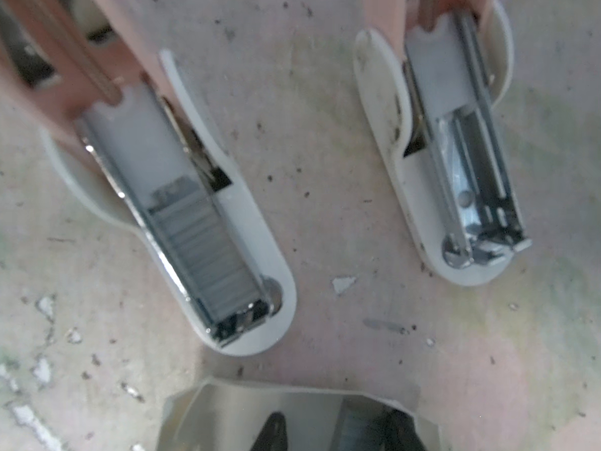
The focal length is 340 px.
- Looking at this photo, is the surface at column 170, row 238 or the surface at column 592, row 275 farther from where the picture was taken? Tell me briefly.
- The surface at column 592, row 275 sits farther back.
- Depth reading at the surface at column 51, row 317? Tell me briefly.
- The camera is 9.4 cm from the surface at column 51, row 317.
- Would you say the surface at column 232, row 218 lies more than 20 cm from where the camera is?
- no
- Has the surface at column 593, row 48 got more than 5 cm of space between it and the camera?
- yes
